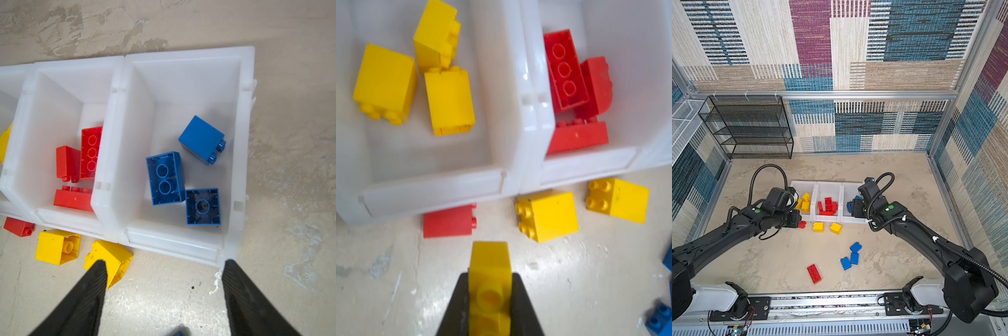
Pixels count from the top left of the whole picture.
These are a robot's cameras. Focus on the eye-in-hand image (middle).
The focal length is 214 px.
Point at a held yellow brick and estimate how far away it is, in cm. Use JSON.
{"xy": [490, 277], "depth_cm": 7.8}
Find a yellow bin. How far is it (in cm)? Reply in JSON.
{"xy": [430, 191], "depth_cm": 14.0}
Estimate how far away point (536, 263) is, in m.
0.199
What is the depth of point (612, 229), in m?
0.219
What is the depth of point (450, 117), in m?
0.154
